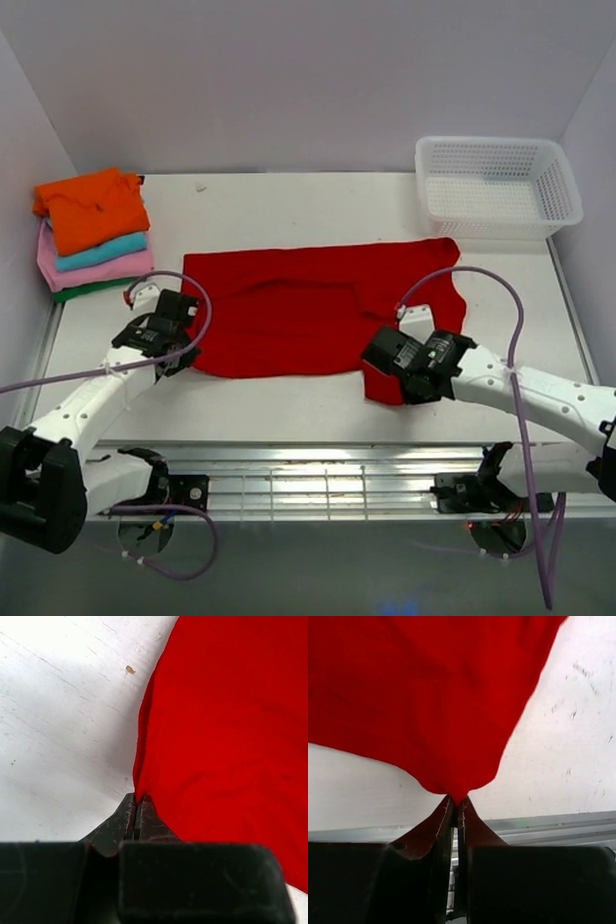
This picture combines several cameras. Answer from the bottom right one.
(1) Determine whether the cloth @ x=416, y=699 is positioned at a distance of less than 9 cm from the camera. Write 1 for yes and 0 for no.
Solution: 0
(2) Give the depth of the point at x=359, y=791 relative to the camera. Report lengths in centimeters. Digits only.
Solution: 20.7
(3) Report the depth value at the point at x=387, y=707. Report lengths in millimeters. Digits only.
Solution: 183
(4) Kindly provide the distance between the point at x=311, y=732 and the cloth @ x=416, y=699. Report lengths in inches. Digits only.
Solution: 3.1
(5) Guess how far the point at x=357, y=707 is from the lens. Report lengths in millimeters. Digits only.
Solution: 180
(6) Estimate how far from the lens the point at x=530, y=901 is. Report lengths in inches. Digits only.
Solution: 1.1
